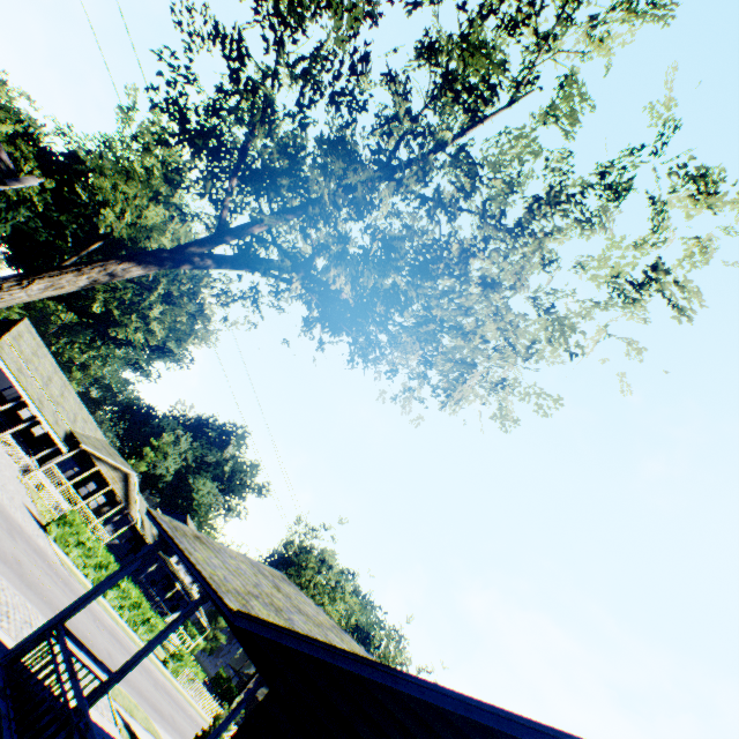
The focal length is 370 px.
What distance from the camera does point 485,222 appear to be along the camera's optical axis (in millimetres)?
9867

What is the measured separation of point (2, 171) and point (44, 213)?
1009 inches

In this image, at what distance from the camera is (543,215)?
945 cm

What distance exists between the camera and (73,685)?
6.66 m

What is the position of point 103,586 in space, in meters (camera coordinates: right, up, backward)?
(-6.00, -4.88, -8.34)

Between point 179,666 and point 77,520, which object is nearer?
point 77,520

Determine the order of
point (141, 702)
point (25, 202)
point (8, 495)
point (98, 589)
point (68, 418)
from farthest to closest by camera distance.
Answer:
point (25, 202) → point (68, 418) → point (8, 495) → point (141, 702) → point (98, 589)

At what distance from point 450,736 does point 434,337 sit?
28.0 ft

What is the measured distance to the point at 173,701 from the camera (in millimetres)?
27359

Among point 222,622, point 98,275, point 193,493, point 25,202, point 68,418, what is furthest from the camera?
point 222,622

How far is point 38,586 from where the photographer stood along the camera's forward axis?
1670cm

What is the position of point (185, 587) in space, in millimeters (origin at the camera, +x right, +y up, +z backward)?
(-24470, -28919, -49094)

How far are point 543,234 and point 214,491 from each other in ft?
222

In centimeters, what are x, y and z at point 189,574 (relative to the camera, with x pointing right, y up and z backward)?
(-2559, -2921, -5266)

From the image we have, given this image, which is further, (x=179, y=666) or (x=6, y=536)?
(x=179, y=666)

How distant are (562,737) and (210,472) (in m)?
79.6

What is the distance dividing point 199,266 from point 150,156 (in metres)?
23.0

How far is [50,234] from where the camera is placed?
54.2 m

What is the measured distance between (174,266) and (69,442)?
37133 millimetres

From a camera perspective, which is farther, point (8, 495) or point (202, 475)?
point (202, 475)

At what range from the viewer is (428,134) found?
8336 millimetres

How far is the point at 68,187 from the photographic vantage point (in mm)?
48688

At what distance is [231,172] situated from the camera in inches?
362
